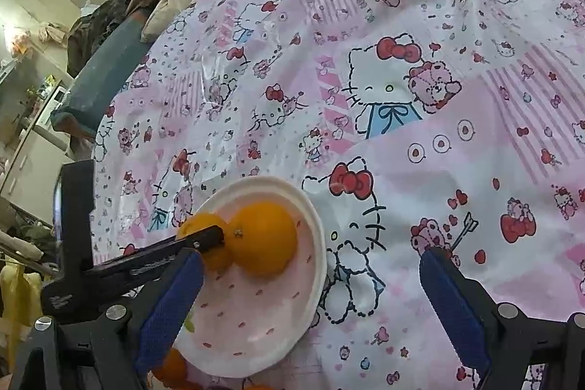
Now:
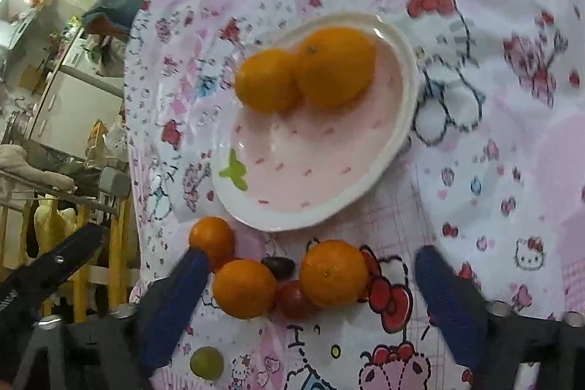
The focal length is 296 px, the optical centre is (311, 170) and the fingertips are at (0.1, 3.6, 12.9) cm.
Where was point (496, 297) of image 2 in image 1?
out of view
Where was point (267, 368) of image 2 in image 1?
out of view
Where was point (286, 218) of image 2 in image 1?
[223, 365]
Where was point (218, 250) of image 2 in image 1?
[174, 374]
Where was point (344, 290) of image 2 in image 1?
out of view
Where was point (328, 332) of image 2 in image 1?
out of view
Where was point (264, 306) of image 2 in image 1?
out of view
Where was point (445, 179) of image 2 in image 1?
[342, 354]
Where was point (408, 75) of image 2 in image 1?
[319, 262]
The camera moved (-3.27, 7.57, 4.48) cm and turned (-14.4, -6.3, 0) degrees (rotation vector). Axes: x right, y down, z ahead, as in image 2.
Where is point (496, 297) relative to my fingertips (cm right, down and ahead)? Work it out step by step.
In image 1: out of view, so can't triangulate
Depth by eye: about 11.3 cm
Right of the camera: about 9.0 cm
Down from the camera: about 6.2 cm
From the fingertips = (right, down, depth) - fingertips = (9.0, 6.2, 11.3) - (0.1, 3.6, 12.9) = (8.9, 2.6, -1.6) cm
Would closing now pinch that exact spot? no
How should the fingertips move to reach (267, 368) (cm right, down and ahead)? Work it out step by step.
In image 1: out of view, so can't triangulate
Depth by eye: about 18.5 cm
Right of the camera: about -3.3 cm
Down from the camera: about 14.9 cm
From the fingertips = (right, down, depth) - fingertips = (-3.3, 14.9, 18.5) - (0.1, 3.6, 12.9) = (-3.4, 11.3, 5.6) cm
Would closing now pinch that exact spot? no
